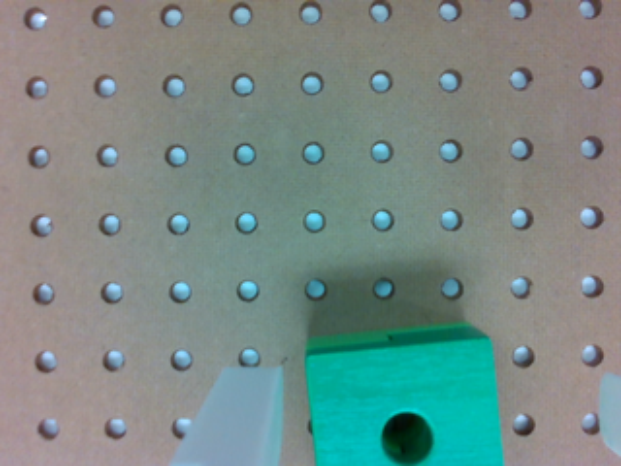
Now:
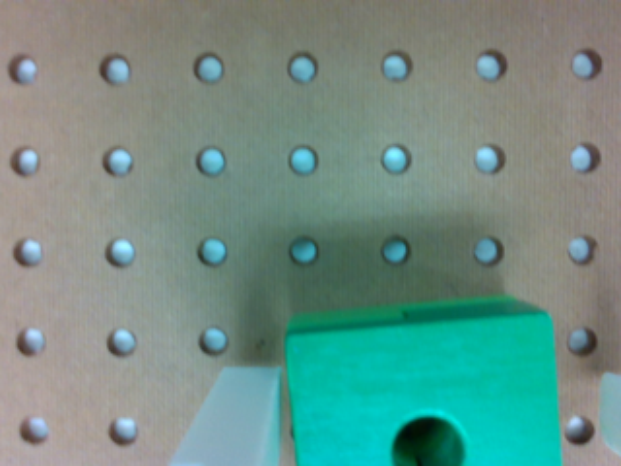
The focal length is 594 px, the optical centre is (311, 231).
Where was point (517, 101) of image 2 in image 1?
[471, 177]
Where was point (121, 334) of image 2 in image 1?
[180, 354]
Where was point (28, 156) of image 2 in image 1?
[111, 220]
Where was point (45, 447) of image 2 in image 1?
[124, 441]
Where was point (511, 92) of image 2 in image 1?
[466, 170]
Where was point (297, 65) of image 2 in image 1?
[309, 151]
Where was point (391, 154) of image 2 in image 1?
[379, 216]
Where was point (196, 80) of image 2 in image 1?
[236, 163]
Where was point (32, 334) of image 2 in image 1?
[113, 355]
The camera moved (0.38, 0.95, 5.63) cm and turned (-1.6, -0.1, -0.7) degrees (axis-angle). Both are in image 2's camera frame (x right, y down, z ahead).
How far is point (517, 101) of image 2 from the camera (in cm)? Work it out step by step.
In image 1: (471, 177)
Lens distortion: small
With the camera's turn undone = (471, 177) rotated by (1.6, 0.1, 0.7) degrees = (473, 162)
Disparity in y = 162 - 101 = 61 px
Pixels from centre = 162 - 231 = -69 px
Depth = (focal length * move down - pixels from centre * move ahead) / disparity = (594 * 0.95 - (-69) * 5.63) / 61 = (564.3 - (-388.47)) / 61 = 952.77 / 61 = 15.6 cm
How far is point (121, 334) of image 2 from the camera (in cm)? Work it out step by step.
In image 1: (180, 354)
Lens distortion: small
With the camera's turn undone = (180, 354) rotated by (1.6, 0.1, 0.7) degrees = (180, 335)
Disparity in x = 180 - 121 = 59 px
Pixels from centre = 180 - 311 = -131 px
Depth = (focal length * move right - pixels from centre * move ahead) / disparity = (594 * 0.38 - (-131) * 5.63) / 59 = (225.72 - (-737.53)) / 59 = 963.25 / 59 = 16.3 cm
